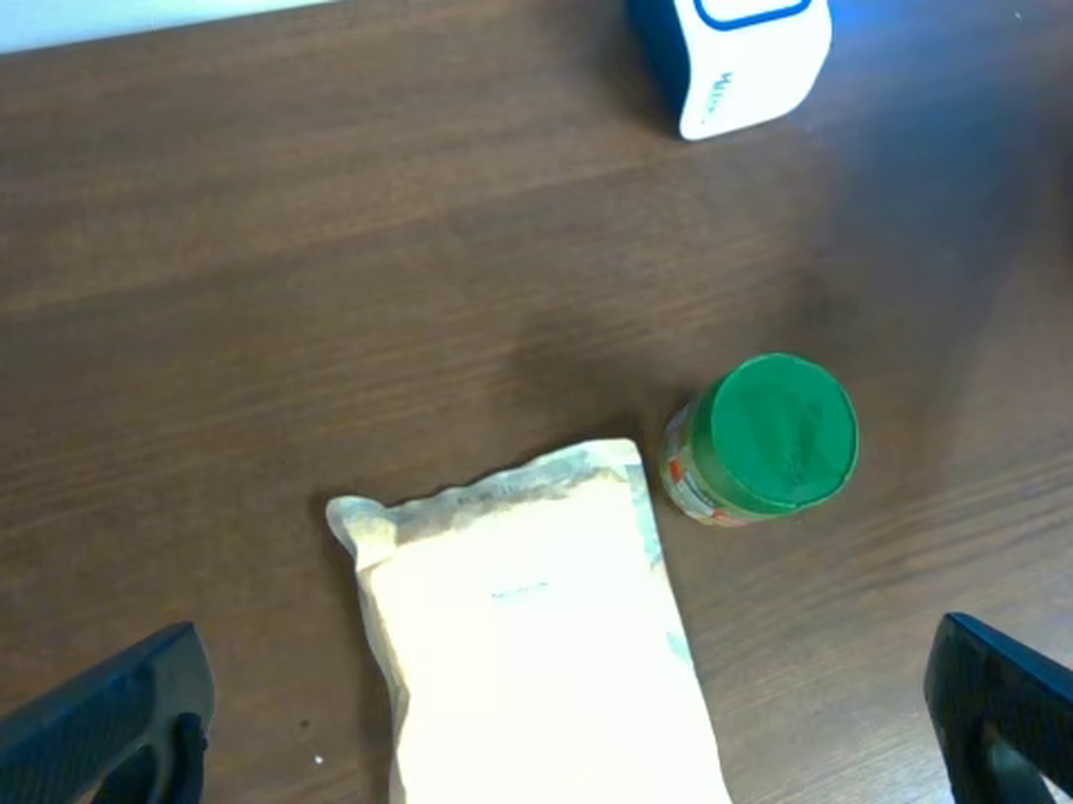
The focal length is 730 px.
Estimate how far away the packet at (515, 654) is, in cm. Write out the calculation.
Actual size ~ 13.4 cm
Endpoints: (388, 683), (678, 618)
Size in pixels = sqrt((678 - 388)**2 + (683 - 618)**2) = 297 px
Depth = focal length * actual size / size in pixels = 730 * 13.4 / 297 = 32.9 cm
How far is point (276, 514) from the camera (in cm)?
34.0
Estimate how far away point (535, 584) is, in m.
0.328
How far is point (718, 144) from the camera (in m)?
0.434
